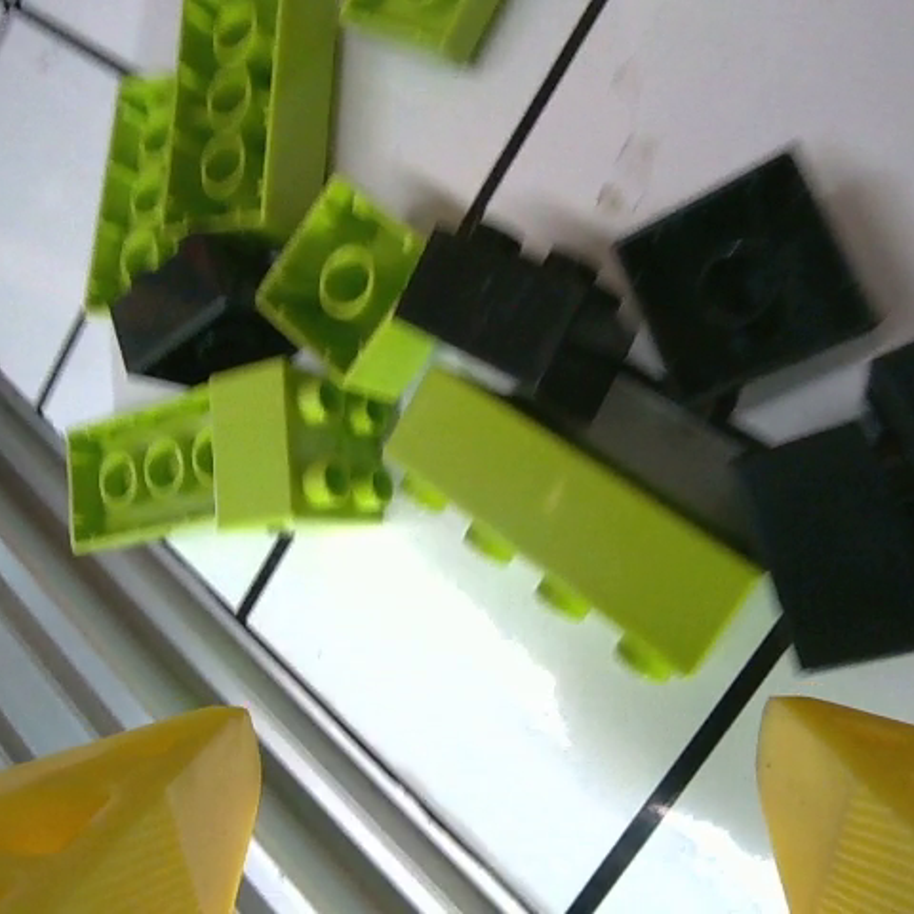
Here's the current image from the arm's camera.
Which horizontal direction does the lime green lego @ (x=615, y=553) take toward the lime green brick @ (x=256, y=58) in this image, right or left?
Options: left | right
left
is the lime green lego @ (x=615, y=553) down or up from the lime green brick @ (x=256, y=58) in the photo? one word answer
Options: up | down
down
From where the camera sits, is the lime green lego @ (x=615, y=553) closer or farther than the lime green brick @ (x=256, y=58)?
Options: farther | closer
closer
